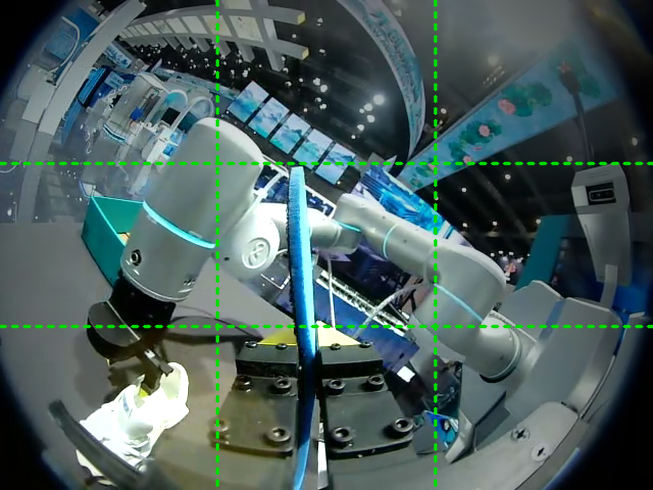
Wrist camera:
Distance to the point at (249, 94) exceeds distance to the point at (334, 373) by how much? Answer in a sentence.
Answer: How much farther the point at (249, 94) is than the point at (334, 373) from the camera: 5.71 meters.
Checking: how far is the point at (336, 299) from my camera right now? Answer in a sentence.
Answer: From where the picture was taken, the point at (336, 299) is about 2.20 meters away.
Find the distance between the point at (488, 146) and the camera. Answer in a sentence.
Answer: The point at (488, 146) has a depth from the camera of 2.93 meters.
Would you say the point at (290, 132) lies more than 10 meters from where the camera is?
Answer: no
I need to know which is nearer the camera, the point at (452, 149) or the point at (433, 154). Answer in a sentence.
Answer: Between the point at (452, 149) and the point at (433, 154), the one closer to the camera is the point at (452, 149).
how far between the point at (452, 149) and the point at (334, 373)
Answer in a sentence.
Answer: The estimated distance from the point at (334, 373) to the point at (452, 149) is 5.20 meters.
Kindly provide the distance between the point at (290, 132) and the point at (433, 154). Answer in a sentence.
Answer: As the crow flies, the point at (290, 132) to the point at (433, 154) is 4.47 meters.
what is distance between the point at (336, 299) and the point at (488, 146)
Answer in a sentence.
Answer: The point at (336, 299) and the point at (488, 146) sit about 4.06 meters from each other.
